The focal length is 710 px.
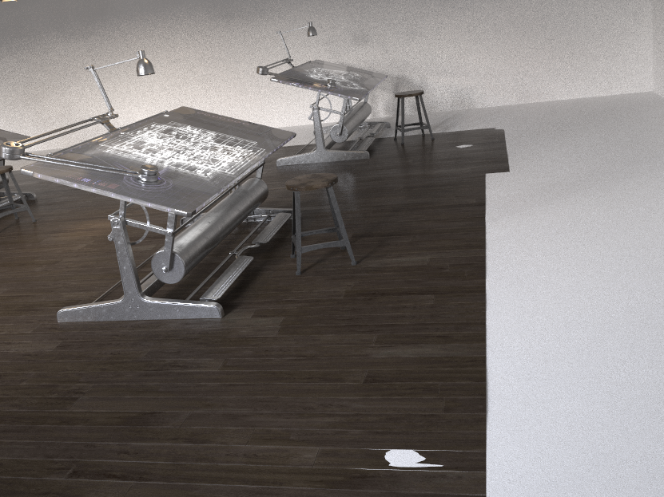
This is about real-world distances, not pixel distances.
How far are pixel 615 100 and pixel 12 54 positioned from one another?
8447 mm

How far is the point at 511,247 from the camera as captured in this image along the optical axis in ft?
13.7

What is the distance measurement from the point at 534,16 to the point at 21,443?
7946mm

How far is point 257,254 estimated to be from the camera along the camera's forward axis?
4.65 metres

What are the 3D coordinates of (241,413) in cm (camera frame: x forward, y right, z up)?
(279, -35, -65)

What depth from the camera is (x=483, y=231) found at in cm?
450

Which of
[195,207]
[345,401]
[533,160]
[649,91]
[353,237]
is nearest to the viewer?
[345,401]

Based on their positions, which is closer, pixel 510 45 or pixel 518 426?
pixel 518 426

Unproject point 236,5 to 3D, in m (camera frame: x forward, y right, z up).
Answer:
(9.44, -1.30, 3.30)

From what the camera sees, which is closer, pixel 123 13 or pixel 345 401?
pixel 345 401

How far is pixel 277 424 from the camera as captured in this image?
2689mm

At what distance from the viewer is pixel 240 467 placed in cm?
246

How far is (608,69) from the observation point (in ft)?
28.9

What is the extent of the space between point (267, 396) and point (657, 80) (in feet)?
24.5

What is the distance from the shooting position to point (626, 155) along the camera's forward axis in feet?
19.3

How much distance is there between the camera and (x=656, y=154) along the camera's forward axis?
5.81 metres

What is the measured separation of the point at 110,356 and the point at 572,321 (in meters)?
2.17

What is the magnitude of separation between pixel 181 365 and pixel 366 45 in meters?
6.94

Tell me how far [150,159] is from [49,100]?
7423 millimetres

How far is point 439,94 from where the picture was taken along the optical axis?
30.5ft

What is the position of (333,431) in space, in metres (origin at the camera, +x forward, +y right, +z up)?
(2.60, 0.01, -0.66)

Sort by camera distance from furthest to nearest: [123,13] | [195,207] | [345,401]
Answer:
[123,13], [195,207], [345,401]

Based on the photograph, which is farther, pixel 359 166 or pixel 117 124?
pixel 117 124
